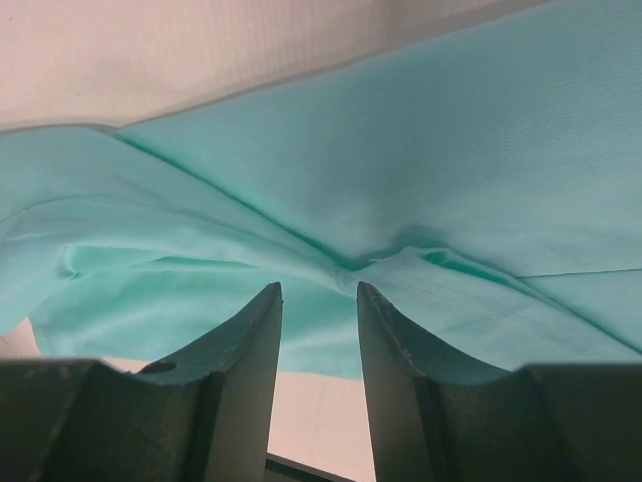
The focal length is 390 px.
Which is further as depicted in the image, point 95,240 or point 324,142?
point 95,240

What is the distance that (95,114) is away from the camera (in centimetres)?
21.8

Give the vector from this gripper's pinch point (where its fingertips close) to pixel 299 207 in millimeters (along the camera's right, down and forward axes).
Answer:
(-8, -32, 26)

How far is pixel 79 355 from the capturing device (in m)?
0.368

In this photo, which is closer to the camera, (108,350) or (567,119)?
(567,119)

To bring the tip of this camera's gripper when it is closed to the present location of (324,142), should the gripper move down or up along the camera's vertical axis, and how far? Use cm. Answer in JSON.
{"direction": "up", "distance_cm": 5.8}

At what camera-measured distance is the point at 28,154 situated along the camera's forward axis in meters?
0.221

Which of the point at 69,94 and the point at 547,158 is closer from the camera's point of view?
the point at 547,158

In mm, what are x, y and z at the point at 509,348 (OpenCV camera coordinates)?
(87, 50, 179)

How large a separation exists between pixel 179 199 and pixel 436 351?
150 mm

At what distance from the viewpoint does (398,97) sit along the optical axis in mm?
144

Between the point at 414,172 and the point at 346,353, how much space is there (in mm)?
138

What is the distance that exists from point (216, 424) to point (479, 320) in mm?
146

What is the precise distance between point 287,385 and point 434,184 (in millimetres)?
223

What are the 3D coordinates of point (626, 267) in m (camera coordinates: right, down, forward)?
(0.125, 0.012, 0.158)

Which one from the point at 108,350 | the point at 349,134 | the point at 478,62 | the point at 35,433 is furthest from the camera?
the point at 108,350

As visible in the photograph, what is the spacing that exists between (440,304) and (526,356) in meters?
0.049

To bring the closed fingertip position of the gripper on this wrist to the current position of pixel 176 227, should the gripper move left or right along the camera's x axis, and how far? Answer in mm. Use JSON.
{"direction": "left", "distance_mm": 67}

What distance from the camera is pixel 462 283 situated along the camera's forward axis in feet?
0.544

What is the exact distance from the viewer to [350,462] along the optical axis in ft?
1.170

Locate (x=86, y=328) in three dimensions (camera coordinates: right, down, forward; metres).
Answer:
(-0.200, 0.077, 0.333)

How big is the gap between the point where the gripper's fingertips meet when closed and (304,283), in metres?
0.068

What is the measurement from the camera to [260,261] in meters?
0.189

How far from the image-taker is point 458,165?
5.76 inches

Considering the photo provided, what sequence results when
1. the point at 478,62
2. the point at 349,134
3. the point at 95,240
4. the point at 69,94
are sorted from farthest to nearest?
1. the point at 69,94
2. the point at 95,240
3. the point at 349,134
4. the point at 478,62

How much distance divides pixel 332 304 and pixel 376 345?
117mm

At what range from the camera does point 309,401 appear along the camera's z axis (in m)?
0.317
